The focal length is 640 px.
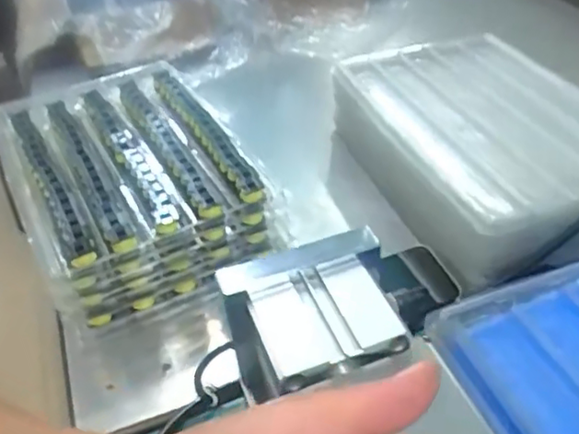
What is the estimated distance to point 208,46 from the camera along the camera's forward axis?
37.44 inches

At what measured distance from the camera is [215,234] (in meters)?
0.55

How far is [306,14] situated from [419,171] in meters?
0.50

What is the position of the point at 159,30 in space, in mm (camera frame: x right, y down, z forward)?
(-183, -263, 905)

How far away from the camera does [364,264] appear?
0.38 meters

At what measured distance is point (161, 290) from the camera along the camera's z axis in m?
0.56

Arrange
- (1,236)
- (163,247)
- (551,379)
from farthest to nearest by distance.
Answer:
1. (1,236)
2. (163,247)
3. (551,379)

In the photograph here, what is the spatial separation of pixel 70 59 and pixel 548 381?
0.79 meters

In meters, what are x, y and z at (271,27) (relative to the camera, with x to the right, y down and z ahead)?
(-0.027, -0.277, 0.930)

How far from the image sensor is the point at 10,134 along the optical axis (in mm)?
656

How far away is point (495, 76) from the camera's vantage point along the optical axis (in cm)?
66.1

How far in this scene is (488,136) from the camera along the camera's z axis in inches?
24.06

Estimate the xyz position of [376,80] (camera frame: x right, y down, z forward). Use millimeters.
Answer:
(94, -148, 688)

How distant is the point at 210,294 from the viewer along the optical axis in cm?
58.4

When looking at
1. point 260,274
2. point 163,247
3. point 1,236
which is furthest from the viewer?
point 1,236

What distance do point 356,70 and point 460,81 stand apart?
11.4 centimetres

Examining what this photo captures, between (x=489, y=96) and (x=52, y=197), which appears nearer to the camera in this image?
(x=52, y=197)

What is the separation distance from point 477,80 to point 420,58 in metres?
0.08

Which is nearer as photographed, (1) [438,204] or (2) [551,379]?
(2) [551,379]

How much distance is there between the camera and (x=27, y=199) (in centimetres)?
56.9

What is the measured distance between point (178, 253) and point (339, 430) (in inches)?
13.98

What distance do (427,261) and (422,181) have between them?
71mm

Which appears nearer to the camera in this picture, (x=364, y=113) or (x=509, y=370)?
(x=509, y=370)
